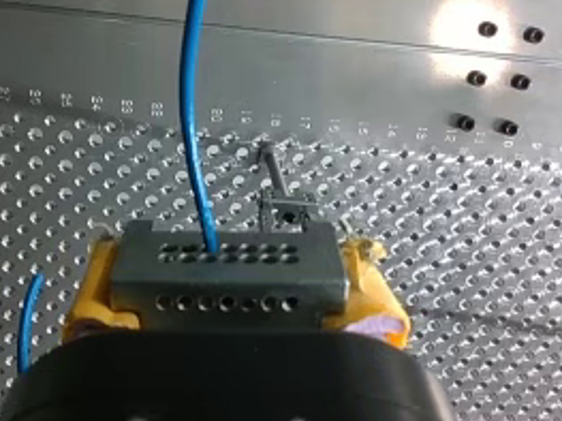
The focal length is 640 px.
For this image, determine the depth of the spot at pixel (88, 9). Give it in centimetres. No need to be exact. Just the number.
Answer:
42
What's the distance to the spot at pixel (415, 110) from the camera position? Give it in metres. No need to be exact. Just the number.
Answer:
0.46
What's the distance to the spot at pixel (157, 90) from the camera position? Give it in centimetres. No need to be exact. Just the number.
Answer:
44
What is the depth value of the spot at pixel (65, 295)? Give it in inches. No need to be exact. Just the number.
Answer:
19
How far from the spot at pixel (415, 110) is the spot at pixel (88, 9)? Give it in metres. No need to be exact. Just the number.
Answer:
0.23
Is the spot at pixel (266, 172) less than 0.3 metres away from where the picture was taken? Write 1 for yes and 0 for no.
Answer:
0
